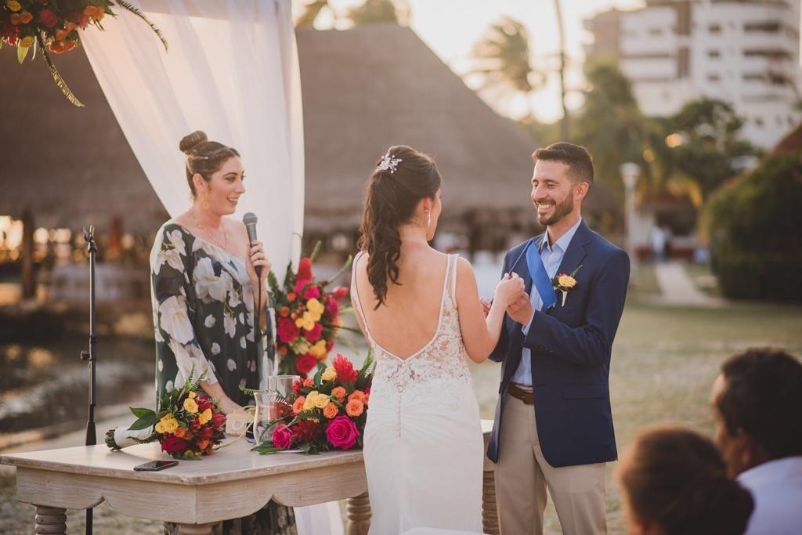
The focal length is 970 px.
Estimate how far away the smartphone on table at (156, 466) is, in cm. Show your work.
Endpoints: (134, 467), (178, 464)
Physical size ≈ 16.7 cm
Size in pixels = sqrt((178 - 134)^2 + (467 - 464)^2) = 44 px
Depth = focal length * physical size / size in pixels = 970 * 16.7 / 44 = 368.2 cm
